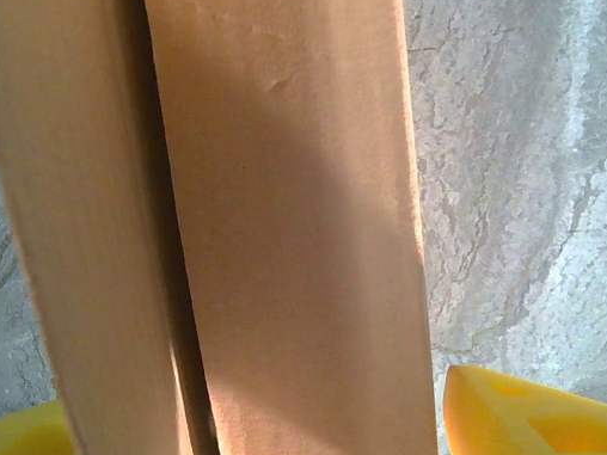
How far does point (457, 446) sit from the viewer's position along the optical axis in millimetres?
87

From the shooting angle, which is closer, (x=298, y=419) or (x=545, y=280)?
(x=298, y=419)

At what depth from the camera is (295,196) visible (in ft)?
0.235

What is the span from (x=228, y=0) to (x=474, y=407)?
0.074 meters

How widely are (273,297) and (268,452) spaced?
27 mm

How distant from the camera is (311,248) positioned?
73mm

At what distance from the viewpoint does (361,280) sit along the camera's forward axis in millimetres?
73

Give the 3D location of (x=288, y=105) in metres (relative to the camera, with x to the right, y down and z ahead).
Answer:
(-0.002, -0.018, 0.069)

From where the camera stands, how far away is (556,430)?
0.070m

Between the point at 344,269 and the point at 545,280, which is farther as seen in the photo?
the point at 545,280

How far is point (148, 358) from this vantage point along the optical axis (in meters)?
0.063

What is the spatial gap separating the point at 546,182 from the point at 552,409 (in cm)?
11.5

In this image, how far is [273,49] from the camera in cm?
6.8

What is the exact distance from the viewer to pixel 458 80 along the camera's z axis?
6.39 inches

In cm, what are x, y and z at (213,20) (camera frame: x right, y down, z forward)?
(-1.3, -3.0, 6.8)

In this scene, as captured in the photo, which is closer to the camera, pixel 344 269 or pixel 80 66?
pixel 80 66

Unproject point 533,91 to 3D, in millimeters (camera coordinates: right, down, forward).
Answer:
(80, -47, 160)

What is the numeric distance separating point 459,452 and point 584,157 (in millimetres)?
123

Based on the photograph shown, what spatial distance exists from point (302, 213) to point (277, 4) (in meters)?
0.030

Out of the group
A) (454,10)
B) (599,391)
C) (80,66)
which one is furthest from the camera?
(599,391)

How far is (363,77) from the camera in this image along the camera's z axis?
67mm

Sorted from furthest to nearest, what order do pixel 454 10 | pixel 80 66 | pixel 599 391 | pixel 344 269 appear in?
pixel 599 391 → pixel 454 10 → pixel 344 269 → pixel 80 66

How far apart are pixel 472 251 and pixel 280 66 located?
0.424 ft
